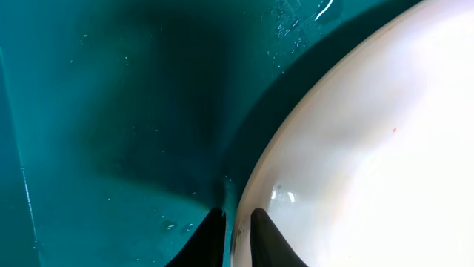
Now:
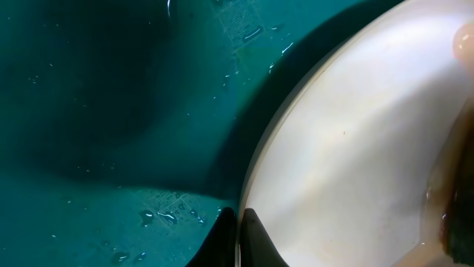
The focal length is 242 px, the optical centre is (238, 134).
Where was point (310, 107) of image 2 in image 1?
[375, 56]
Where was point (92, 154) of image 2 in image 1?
[137, 116]
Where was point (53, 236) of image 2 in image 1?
[108, 198]
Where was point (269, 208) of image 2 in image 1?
[325, 182]
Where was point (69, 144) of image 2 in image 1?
[116, 105]
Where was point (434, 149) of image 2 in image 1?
out of view
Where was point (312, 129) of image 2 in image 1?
[379, 84]
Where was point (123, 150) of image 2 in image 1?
[165, 111]
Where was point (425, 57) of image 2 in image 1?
out of view
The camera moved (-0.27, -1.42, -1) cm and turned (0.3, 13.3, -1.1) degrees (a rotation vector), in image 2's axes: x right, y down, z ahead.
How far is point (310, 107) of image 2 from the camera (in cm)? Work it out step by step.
Same point in image 1: (375, 56)
Lens distortion: small
With the camera's turn undone = (375, 56) rotated by (-0.3, -13.3, 1.1) degrees = (309, 67)
Disparity in y = 67 - 107 = -40 px
Pixels from centre = 67 - 134 = -67 px
Depth = (focal length × move down - pixels from centre × move ahead) / disparity = (242 × (-1.42) - (-67) × (-1)) / (-40) = (-343.64 - 67) / (-40) = -410.64 / (-40) = 10.3 cm
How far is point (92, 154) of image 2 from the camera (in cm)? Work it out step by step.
Same point in image 1: (137, 116)
Lens distortion: small
With the camera's turn undone = (137, 116) rotated by (-0.3, -13.3, 1.1) degrees = (63, 112)
Disparity in y = 112 - 154 = -42 px
Pixels from centre = 112 - 134 = -22 px
Depth = (focal length × move down - pixels from centre × move ahead) / disparity = (242 × (-1.42) - (-22) × (-1)) / (-42) = (-343.64 - 22) / (-42) = -365.64 / (-42) = 8.7 cm
